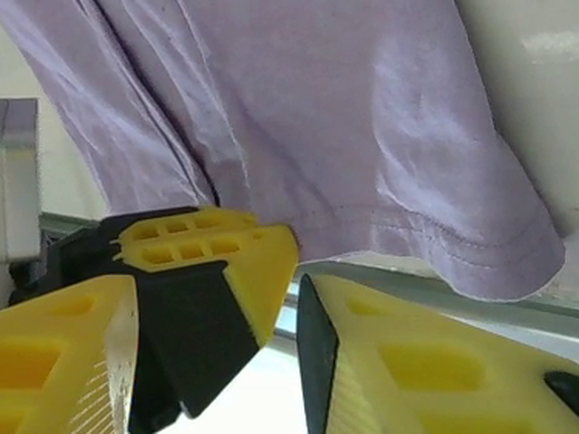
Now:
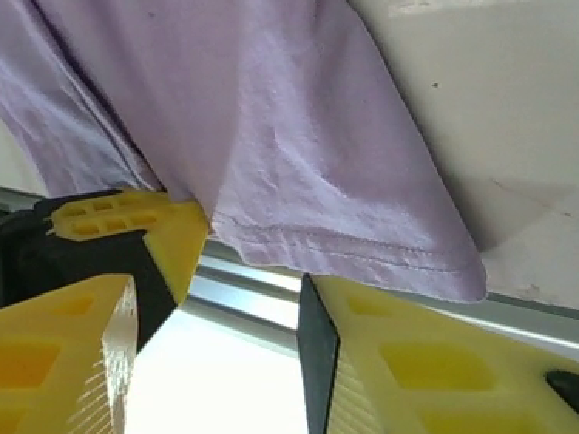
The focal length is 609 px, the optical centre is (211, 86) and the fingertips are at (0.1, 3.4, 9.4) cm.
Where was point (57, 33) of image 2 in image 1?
[128, 48]
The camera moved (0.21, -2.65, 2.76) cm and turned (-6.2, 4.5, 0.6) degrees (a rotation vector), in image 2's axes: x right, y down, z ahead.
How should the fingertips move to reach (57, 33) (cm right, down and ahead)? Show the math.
Same point in image 1: (128, 48)
Lens distortion: small
Corrected for the turn = (128, 48) rotated by (6.2, -4.5, -0.6) degrees = (76, -19)
Disparity in y = -19 − 33 = -52 px
Pixels from centre = -19 − 86 = -105 px
Depth = (focal length × move down − pixels from centre × move ahead) / disparity = (609 × (-2.65) − (-105) × 2.76) / (-52) = (-1613.85 − (-289.8)) / (-52) = -1324.05 / (-52) = 25.5 cm
Right of the camera = (x − centre x) × depth / focal length = (57 − 211) × 25.5 / 609 = -6.4 cm
Down from the camera = (y − centre y) × depth / focal length = (33 − 86) × 25.5 / 609 = -2.2 cm
Offset = (right, down, depth) − fingertips = (-6.4, -2.2, 25.5) − (0.1, 3.4, 9.4) = (-6.5, -5.6, 16.1) cm
Would closing now pinch that exact spot? no
